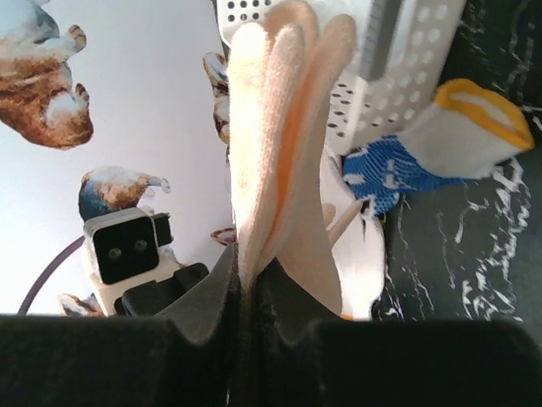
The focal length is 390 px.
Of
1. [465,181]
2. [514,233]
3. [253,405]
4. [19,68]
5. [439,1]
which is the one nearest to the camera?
[253,405]

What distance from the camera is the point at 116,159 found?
733 millimetres

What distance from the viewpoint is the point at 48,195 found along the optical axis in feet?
2.27

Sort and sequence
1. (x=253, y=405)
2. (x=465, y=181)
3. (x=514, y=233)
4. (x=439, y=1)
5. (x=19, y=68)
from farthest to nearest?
(x=19, y=68) → (x=465, y=181) → (x=514, y=233) → (x=439, y=1) → (x=253, y=405)

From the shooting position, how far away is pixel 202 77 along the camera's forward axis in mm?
792

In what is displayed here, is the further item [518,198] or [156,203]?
[156,203]

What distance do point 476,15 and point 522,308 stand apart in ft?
0.67

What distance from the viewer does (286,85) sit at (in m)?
0.10

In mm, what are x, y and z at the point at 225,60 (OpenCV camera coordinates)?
(-96, -300, 808)

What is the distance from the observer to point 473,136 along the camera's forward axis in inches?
9.81

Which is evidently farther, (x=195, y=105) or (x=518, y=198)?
(x=195, y=105)

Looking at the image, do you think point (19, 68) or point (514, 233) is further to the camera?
point (19, 68)

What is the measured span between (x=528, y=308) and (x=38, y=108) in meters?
0.77

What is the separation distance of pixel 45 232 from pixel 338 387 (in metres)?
0.78

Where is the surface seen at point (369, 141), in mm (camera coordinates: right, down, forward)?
(73, -46, 290)

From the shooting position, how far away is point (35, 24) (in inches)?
26.69

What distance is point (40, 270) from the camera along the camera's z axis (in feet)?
2.26

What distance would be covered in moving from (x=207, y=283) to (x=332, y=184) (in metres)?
0.36

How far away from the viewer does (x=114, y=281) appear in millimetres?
260

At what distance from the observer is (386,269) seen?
42.3 centimetres

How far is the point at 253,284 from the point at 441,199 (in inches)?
10.38

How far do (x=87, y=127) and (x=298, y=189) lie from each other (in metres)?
0.70

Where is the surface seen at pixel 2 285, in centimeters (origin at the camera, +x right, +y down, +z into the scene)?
(-47.8, 14.7, 66.7)
